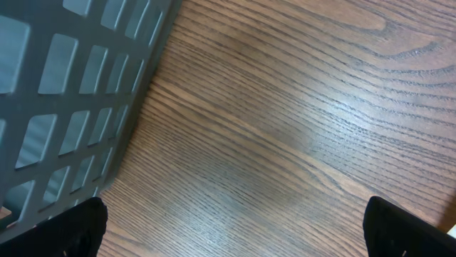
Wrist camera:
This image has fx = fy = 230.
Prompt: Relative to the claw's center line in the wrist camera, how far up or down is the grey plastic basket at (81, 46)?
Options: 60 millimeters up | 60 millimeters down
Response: 60 millimeters up

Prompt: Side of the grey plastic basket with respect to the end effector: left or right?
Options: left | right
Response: left

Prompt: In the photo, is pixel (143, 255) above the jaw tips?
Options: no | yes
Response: no

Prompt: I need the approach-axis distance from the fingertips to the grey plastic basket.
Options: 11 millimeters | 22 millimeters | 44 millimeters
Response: 44 millimeters

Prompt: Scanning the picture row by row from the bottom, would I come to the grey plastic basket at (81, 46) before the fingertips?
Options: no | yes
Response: no

